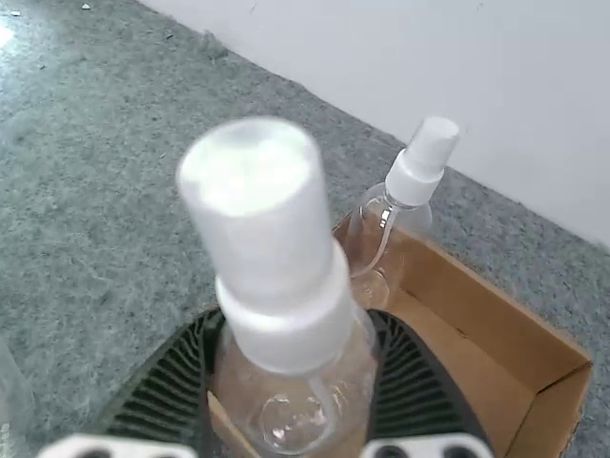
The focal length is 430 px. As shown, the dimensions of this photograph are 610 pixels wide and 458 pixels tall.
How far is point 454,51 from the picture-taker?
332mm

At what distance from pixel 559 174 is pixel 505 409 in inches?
7.51

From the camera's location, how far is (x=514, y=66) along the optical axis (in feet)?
1.029

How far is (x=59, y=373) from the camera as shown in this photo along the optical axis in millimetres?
243

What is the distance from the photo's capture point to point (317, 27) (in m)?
0.389

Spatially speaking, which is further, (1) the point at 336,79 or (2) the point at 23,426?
(1) the point at 336,79

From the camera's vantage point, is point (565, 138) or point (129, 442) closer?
point (129, 442)

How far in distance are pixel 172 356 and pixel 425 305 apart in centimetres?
23.2

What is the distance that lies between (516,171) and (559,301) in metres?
0.112

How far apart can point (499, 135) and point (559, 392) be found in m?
0.203

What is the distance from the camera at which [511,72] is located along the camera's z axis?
0.318m

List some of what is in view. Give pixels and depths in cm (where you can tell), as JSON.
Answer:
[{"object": "capped bottle", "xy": [277, 287]}, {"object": "box", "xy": [496, 363], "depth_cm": 27.9}]

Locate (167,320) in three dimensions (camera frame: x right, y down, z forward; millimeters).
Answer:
(-92, 57, 270)

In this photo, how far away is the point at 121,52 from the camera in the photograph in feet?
1.434

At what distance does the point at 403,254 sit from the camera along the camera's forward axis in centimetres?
24.8

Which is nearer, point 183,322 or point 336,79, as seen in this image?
point 183,322

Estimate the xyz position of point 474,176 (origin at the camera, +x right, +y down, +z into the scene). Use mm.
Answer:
(145, -48, 391)

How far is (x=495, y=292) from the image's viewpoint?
0.250 metres
